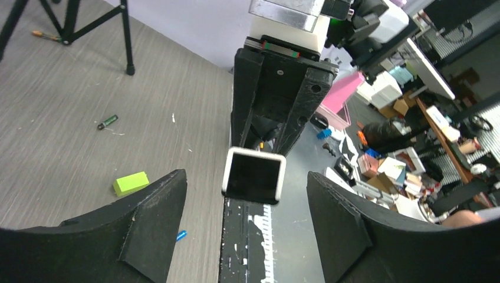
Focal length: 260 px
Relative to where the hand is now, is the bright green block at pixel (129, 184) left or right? left
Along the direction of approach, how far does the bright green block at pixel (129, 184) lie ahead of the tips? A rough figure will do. 14cm
